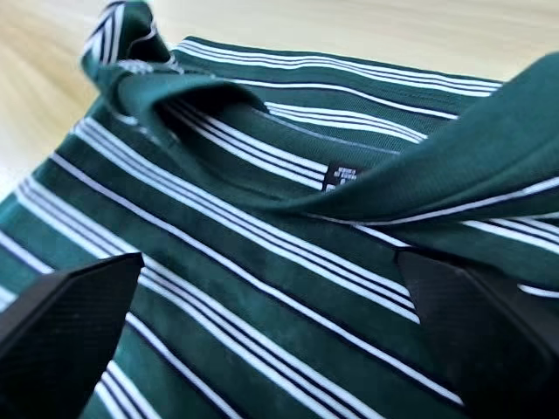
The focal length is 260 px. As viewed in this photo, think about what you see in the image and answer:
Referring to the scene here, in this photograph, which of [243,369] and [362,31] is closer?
[243,369]

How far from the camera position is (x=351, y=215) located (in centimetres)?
9.5

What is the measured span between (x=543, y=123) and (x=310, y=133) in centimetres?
8.0

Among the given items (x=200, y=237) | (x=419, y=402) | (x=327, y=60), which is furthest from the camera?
(x=327, y=60)

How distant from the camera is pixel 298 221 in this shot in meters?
0.103

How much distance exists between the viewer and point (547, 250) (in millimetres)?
81

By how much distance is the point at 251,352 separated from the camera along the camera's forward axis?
96 millimetres

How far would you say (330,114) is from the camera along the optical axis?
138 millimetres

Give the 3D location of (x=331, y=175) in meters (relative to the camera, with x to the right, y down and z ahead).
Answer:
(0.021, -0.020, 0.106)

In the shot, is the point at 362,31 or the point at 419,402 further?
the point at 362,31

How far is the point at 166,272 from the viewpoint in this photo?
0.113 meters

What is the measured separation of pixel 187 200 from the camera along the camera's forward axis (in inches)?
4.84

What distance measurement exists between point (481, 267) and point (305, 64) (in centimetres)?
15.2

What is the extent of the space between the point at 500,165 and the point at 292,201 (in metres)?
0.067

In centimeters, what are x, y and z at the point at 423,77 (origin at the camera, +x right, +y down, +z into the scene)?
(7.5, -7.7, 13.7)

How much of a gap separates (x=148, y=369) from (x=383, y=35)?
21.4cm

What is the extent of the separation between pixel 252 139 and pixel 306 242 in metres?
0.056

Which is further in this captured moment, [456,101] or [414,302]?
[456,101]

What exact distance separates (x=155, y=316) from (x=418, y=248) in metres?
0.104

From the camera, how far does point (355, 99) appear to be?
0.140 meters

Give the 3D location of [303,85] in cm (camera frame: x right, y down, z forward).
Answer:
(1.4, -8.2, 15.5)

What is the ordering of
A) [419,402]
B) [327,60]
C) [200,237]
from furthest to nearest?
[327,60], [200,237], [419,402]

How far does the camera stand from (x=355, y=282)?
9.7 centimetres
